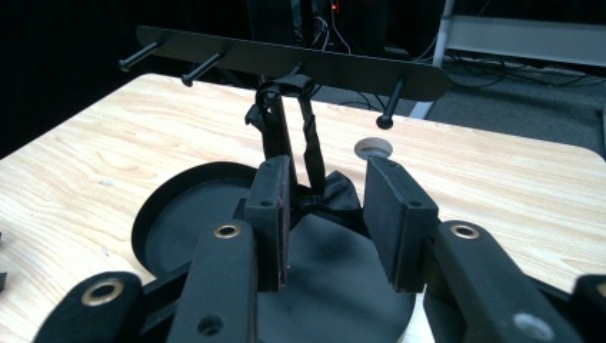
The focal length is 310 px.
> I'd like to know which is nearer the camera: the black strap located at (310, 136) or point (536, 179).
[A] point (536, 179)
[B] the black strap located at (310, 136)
B
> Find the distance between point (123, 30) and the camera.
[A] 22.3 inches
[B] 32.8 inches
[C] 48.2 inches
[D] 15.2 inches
C
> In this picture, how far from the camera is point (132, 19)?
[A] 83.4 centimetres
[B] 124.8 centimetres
B
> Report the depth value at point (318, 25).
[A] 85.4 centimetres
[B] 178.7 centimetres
B
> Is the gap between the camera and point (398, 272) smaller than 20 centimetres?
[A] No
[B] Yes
B
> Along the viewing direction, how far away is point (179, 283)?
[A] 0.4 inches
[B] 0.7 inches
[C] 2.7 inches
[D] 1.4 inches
C
